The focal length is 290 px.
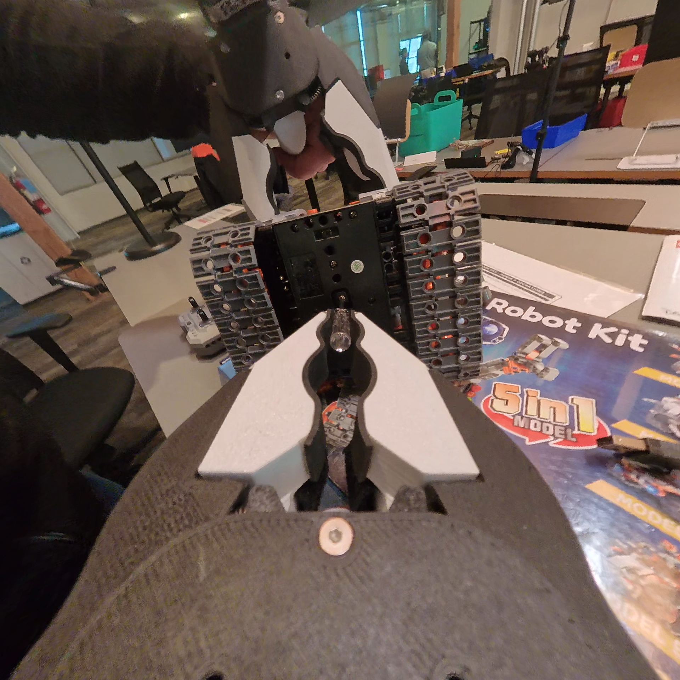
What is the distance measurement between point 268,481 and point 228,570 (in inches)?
0.76

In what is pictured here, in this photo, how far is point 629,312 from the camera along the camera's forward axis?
0.931 ft

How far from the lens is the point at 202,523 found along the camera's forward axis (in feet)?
0.178

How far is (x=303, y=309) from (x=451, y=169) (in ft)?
6.626

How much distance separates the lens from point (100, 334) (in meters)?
2.622

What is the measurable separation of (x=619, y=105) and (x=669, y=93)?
321.8 centimetres

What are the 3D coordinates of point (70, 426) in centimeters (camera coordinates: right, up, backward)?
(-91.5, -29.6, -97.0)

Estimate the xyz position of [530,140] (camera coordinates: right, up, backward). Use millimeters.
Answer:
(1137, 1192, -1707)

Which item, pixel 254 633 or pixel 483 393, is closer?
pixel 254 633

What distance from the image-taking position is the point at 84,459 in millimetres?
906

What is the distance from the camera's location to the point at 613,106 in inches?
123.81

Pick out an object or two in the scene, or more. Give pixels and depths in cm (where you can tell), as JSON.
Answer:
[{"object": "small clear-handled screwdriver", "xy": [339, 329]}, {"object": "kit box", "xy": [551, 368], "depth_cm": 19.0}, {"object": "black chair", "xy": [73, 404], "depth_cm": 104.6}]

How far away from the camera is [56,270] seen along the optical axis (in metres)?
3.623

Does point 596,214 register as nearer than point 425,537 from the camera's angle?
No

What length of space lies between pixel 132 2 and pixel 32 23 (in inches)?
268.18

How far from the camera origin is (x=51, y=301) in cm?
351.8

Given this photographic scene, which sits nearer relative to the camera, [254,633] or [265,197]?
[254,633]

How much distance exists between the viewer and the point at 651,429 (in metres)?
0.151
